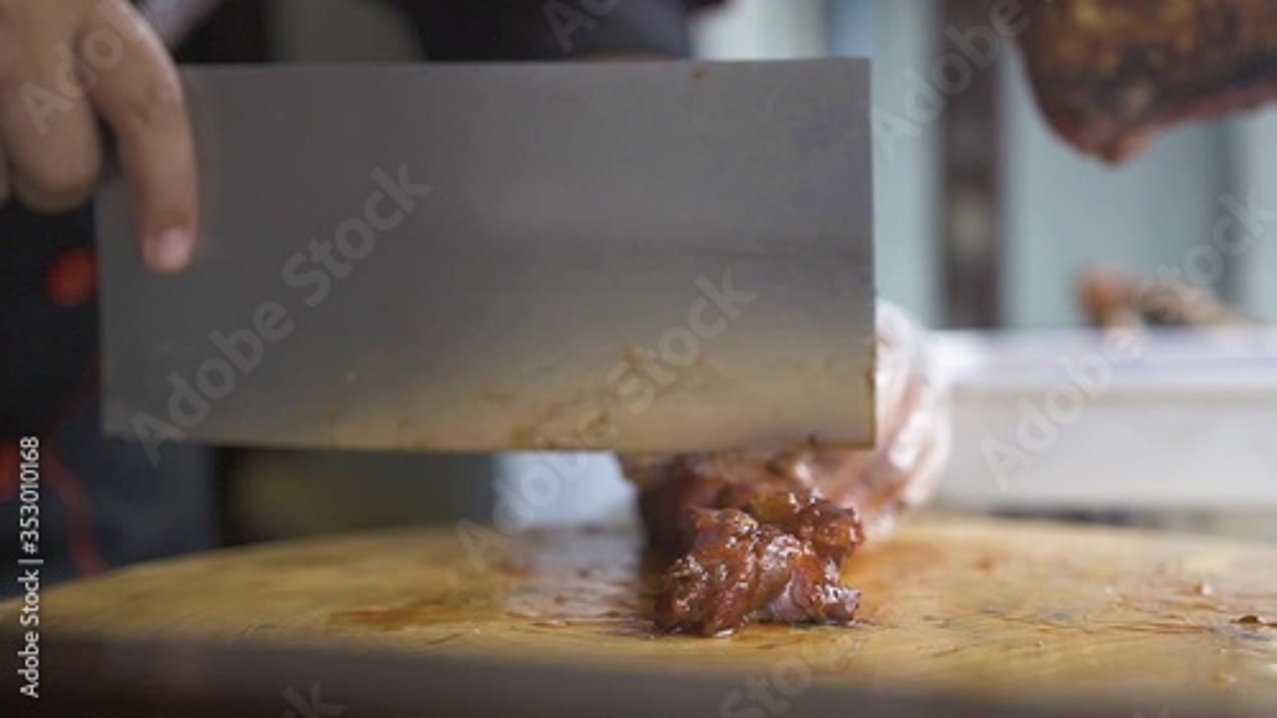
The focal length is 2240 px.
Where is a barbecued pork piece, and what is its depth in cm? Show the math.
Pixel: (793, 507)
Endpoints: (657, 604), (946, 397)
Size in pixels = sqrt((946 - 657)**2 + (604 - 397)**2) = 355 px
Actual size ~ 9.9 cm
Distance = focal length * actual size / size in pixels = 2240 * 9.9 / 355 = 62.5 cm
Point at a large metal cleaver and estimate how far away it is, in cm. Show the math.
Pixel: (506, 259)
Endpoints: (108, 282), (867, 236)
Size in pixels = sqrt((867 - 108)**2 + (282 - 236)**2) = 760 px
Actual size ~ 22.2 cm
Distance = focal length * actual size / size in pixels = 2240 * 22.2 / 760 = 65.4 cm
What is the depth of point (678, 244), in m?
0.641
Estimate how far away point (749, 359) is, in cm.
64.2
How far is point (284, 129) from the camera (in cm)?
66.4
